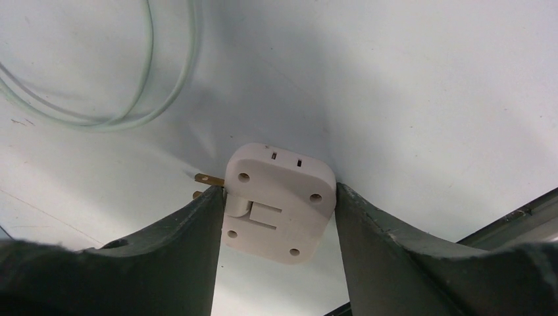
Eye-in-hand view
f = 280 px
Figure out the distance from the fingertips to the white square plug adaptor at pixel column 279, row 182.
around 1.5 cm

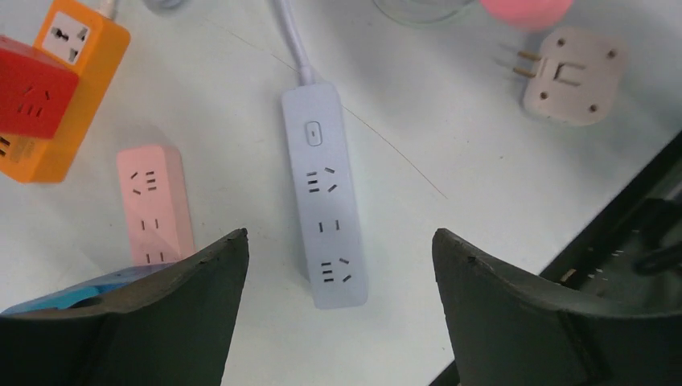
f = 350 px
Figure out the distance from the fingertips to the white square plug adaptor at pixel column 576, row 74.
around 22.7 cm

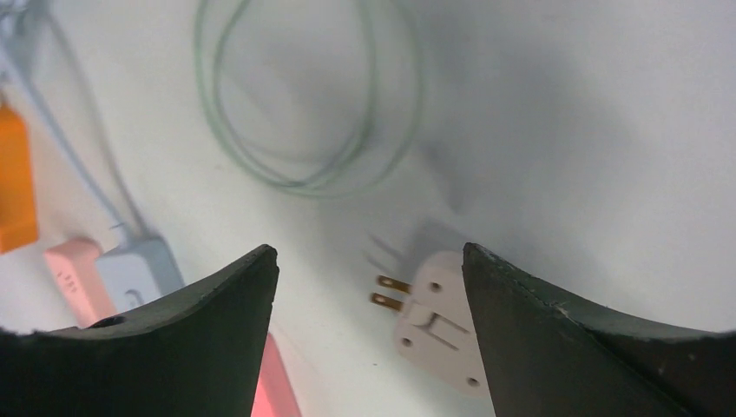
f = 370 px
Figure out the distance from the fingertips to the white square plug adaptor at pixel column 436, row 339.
around 6.1 cm

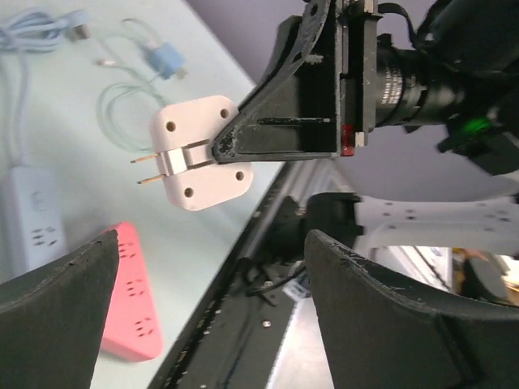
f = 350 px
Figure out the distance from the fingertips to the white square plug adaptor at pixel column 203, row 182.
around 6.9 cm

